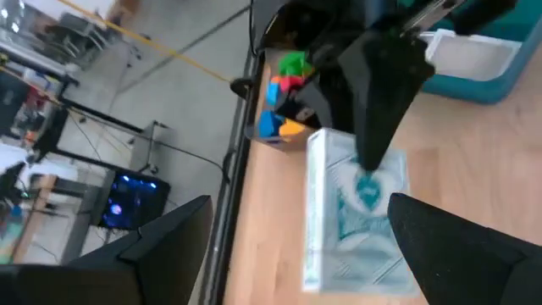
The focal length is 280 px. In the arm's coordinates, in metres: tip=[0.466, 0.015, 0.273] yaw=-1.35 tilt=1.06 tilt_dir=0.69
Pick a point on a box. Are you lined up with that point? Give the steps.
Box: at (356, 211)
Where the gripper would land if lowered straight down: (360, 234)
Error right in the picture: about 0.000 m
Error up in the picture: about 0.012 m
Picture right, in the arm's axes = (cos(yaw), sin(yaw)) = (cos(-1.35), sin(-1.35)) = (0.219, -0.976)
Picture up, in the arm's axes = (-sin(yaw), cos(yaw)) = (0.976, 0.219)
Move = error right * picture right + error up * picture up = 0.000 * (0.219, -0.976) + 0.012 * (0.976, 0.219) = (0.012, 0.003) m
New position = tip + move = (0.466, 0.015) + (0.012, 0.003) = (0.478, 0.018) m
Distance to move = sqrt(0.012^2 + 0.003^2) = 0.012 m
Lined up (within 0.02 m)? 0.012 < 0.02, so yes
